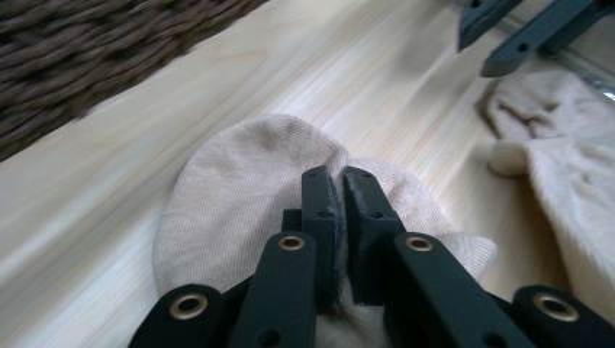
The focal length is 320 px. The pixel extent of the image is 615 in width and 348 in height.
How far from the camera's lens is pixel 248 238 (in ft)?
0.286

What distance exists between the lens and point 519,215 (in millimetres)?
133

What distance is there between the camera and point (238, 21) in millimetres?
162

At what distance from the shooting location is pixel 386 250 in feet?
0.241

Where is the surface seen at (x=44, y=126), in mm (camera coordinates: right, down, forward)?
(-93, -17, 111)

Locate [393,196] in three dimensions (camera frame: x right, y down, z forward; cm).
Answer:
(2.8, 0.7, 10.2)

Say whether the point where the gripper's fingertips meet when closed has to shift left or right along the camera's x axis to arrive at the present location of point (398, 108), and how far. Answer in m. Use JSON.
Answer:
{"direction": "right", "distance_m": 0.034}

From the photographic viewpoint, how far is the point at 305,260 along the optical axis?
6.4 centimetres

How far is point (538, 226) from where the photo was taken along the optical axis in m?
0.131

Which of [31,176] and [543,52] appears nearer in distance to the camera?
[31,176]

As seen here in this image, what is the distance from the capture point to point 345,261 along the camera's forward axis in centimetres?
8.2

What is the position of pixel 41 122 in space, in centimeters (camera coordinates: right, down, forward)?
(-9.2, -1.8, 10.7)

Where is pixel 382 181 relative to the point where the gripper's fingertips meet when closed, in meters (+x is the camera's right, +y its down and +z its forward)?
(0.016, -0.005, -0.007)

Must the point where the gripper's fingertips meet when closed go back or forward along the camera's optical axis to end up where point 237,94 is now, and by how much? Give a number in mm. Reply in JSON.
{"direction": "forward", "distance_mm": 26}

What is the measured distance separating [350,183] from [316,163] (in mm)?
20

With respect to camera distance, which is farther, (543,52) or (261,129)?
(543,52)

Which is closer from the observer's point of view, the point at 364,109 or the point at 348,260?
the point at 348,260

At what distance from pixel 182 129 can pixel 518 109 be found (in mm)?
157

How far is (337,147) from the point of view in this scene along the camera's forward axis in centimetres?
10.6

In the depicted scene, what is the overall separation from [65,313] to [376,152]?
4.75 inches

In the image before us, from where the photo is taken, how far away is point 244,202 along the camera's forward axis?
9.5 cm

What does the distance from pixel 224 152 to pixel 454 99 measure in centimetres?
12.3

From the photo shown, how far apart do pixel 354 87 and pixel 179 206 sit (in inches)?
3.99

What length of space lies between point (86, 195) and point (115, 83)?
4.5cm

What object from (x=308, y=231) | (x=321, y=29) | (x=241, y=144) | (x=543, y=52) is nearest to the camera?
(x=308, y=231)

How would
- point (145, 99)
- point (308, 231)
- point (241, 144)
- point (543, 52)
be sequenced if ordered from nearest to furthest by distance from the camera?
point (308, 231)
point (241, 144)
point (145, 99)
point (543, 52)

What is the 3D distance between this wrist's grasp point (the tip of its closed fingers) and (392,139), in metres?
0.046
